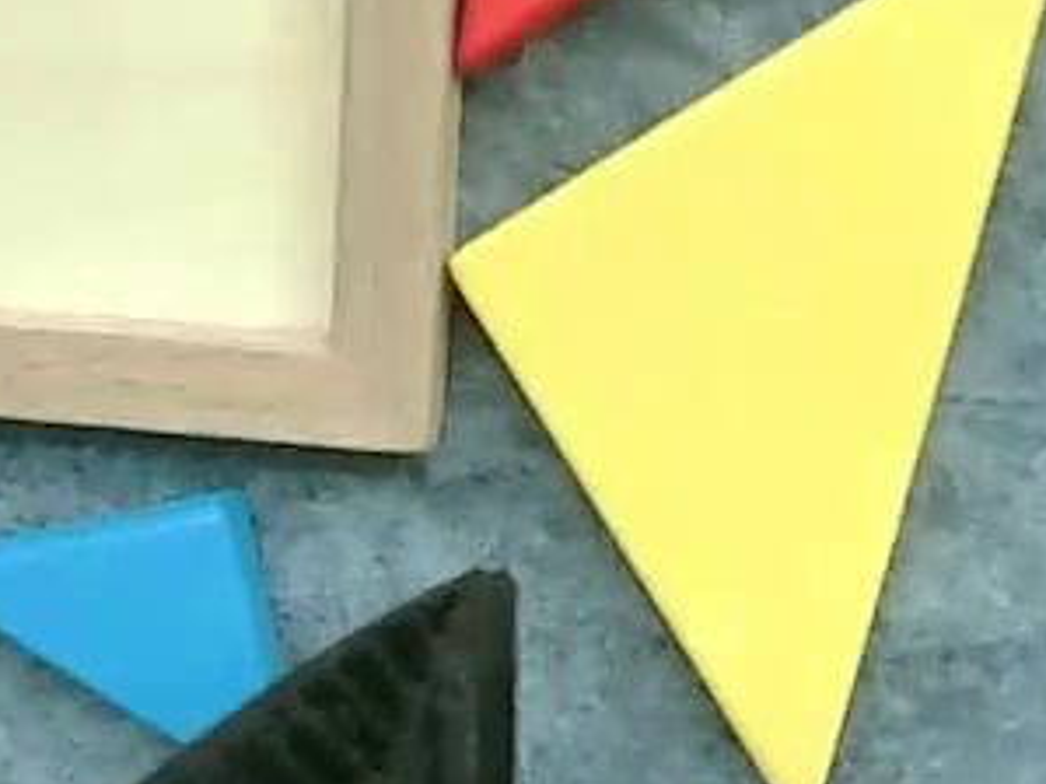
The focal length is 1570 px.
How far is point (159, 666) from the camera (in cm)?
16.0
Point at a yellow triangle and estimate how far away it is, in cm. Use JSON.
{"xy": [767, 320], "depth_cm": 15.0}
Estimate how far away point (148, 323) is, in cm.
15.9
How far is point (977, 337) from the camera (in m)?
0.159
